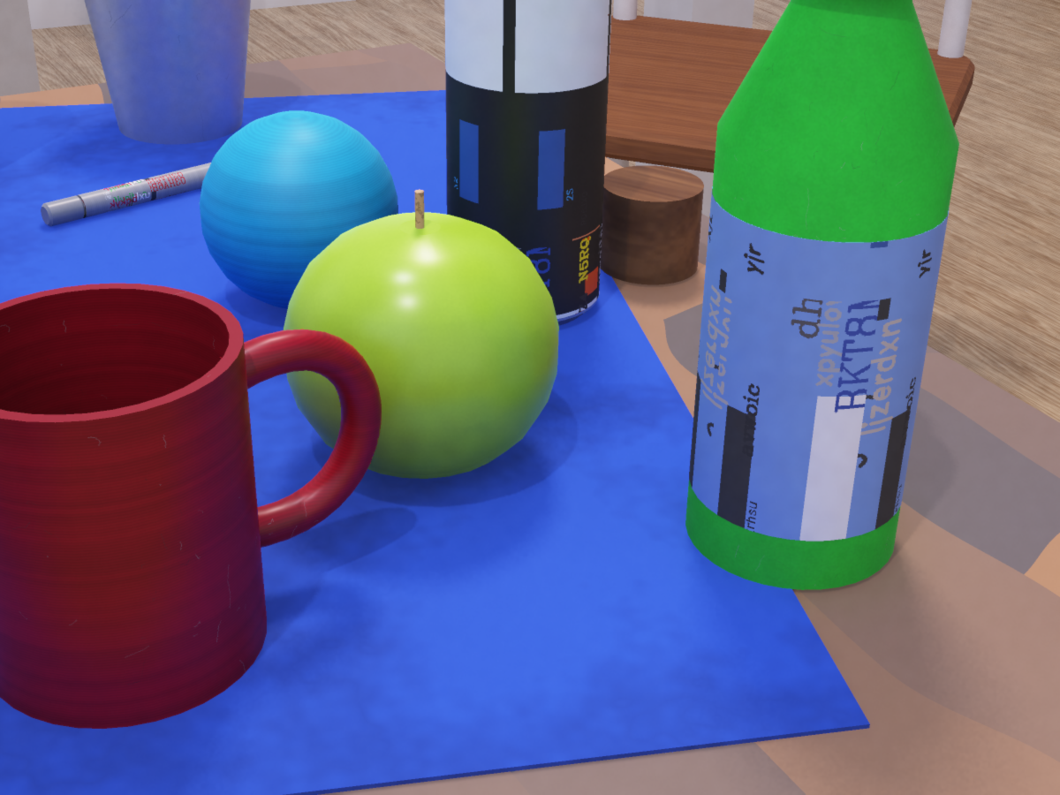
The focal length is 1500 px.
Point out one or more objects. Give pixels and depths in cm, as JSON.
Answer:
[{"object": "ball", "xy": [289, 198], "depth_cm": 47.8}, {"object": "mug", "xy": [146, 496], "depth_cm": 30.8}]

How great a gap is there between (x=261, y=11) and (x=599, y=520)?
131.95 inches

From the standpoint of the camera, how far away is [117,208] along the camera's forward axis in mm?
595

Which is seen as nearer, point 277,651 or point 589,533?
point 277,651

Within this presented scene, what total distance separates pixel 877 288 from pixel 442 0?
347.5 cm

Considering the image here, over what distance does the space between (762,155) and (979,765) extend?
0.142 meters

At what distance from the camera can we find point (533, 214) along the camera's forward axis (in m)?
0.485

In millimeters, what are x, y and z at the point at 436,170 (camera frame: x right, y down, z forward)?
(-40, -97, 644)

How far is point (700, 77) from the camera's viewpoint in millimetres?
1581

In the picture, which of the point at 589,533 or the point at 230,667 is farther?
the point at 589,533

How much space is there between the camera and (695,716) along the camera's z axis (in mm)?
339

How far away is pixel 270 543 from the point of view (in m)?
0.367

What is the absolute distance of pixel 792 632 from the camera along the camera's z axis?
1.201 ft

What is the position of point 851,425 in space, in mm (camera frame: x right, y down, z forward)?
(77, 7, 359)

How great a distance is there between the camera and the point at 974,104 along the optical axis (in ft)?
9.906

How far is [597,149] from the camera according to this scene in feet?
1.603

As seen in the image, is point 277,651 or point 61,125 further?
point 61,125

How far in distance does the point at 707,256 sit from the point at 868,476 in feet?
0.219
